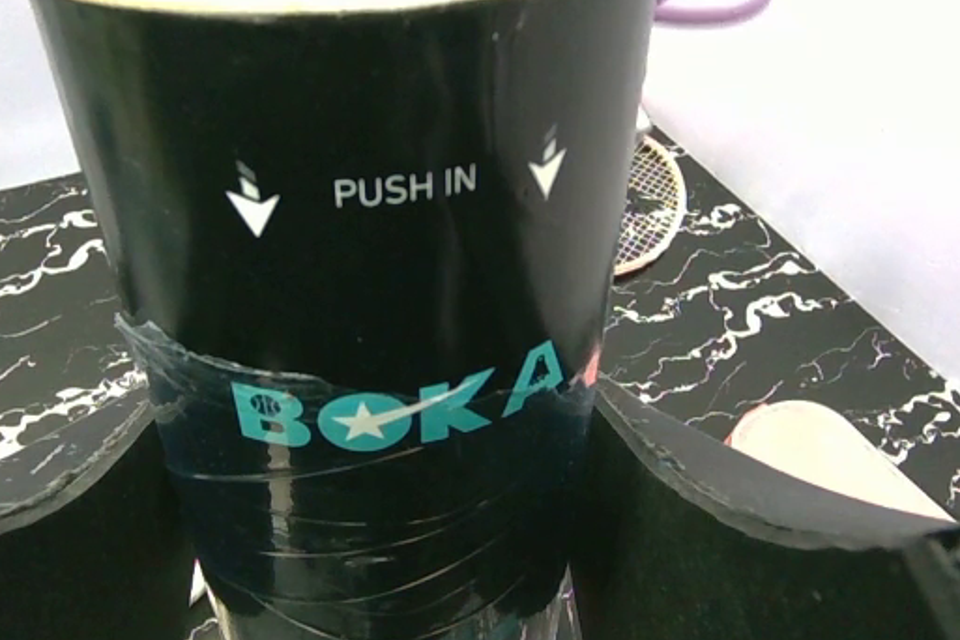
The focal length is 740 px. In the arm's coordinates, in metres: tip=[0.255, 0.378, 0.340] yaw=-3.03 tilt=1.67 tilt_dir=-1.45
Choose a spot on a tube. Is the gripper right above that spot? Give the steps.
Tube: at (352, 193)
Spot straight below the gripper: (386, 371)
Gap right in the picture ≈ -0.009 m
Gap up in the picture ≈ -0.045 m, ignoring height (the point only appears above the landing spot because of the viewpoint)
Picture right, in the arm's axes = (cos(yaw), sin(yaw)) = (cos(-3.03), sin(-3.03)) = (-0.994, -0.111)
Picture up, in the arm's axes = (-sin(yaw), cos(yaw)) = (0.111, -0.994)
Move = gap right * picture right + gap up * picture up = -0.009 * (-0.994, -0.111) + (-0.045) * (0.111, -0.994) = (0.004, 0.046) m
New position = tip + move = (0.255, 0.378) + (0.004, 0.046) = (0.259, 0.424) m
Length of the move = sqrt(0.004^2 + 0.046^2) = 0.046 m
Lined up (within 0.02 m)? 0.046 >= 0.02, so no
